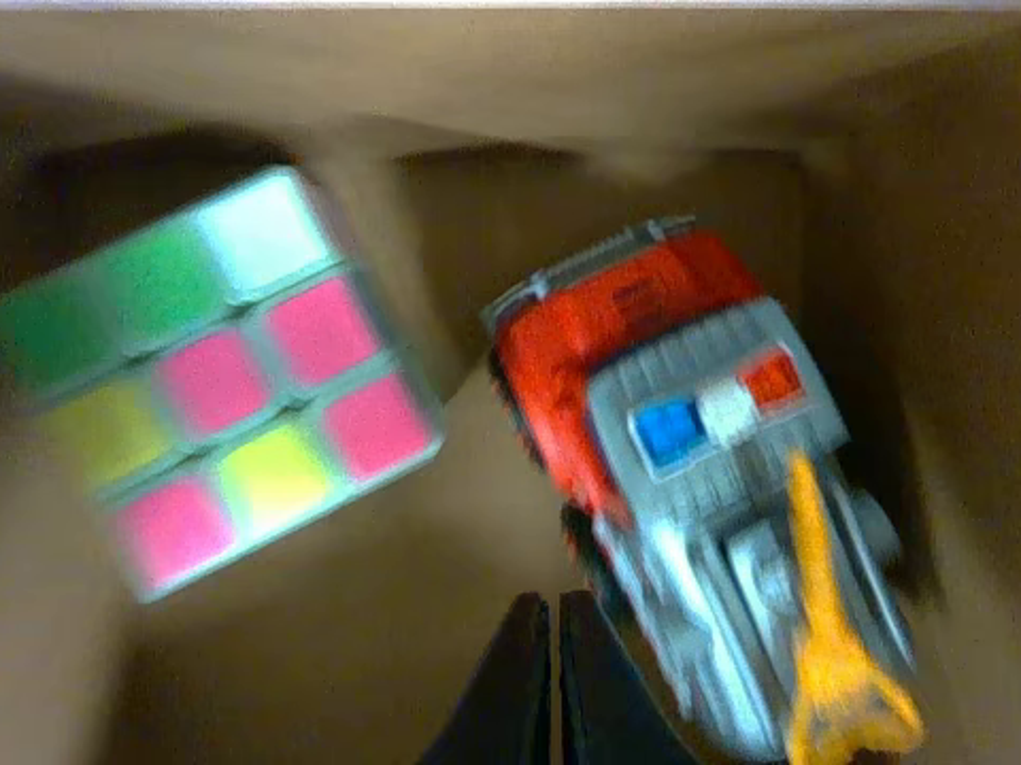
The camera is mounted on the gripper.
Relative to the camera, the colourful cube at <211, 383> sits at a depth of twelve centimetres.
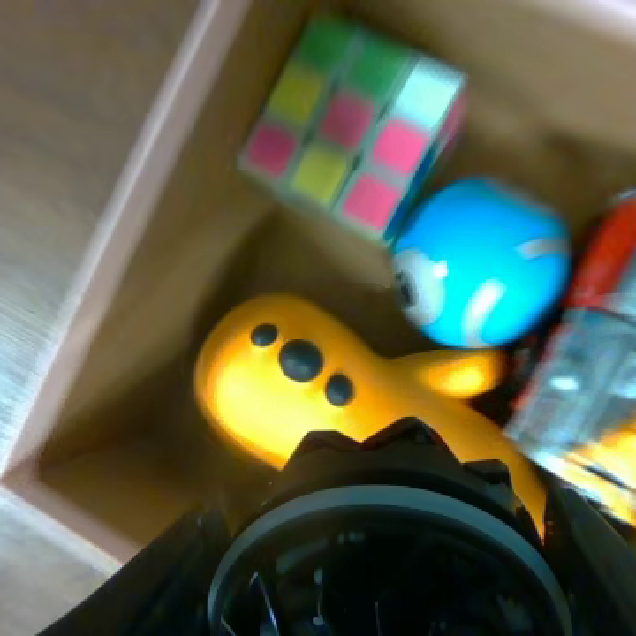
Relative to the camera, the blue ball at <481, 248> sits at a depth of eighteen centimetres.
